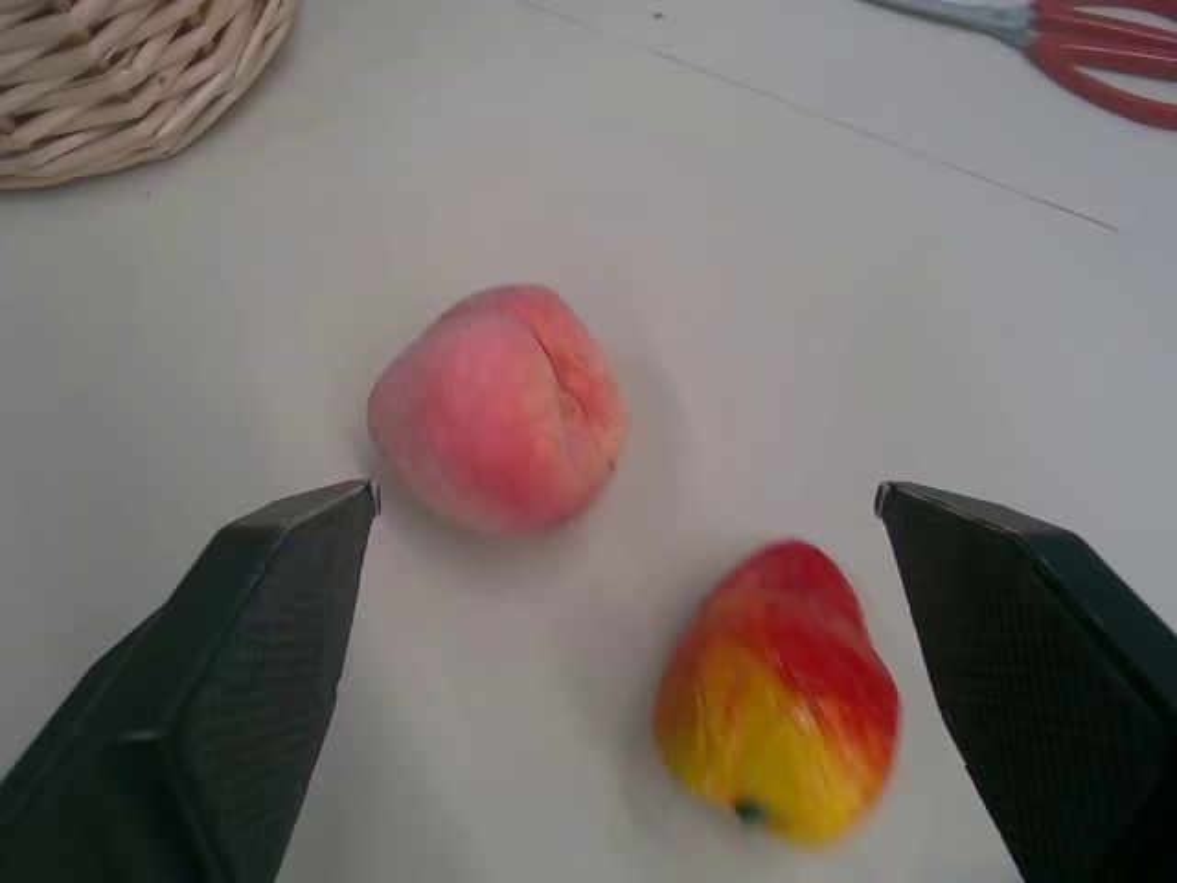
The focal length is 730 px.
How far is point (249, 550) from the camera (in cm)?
7.0
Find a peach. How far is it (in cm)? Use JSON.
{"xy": [497, 418], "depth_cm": 16.5}
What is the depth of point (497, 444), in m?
0.17
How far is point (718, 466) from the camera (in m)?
0.22
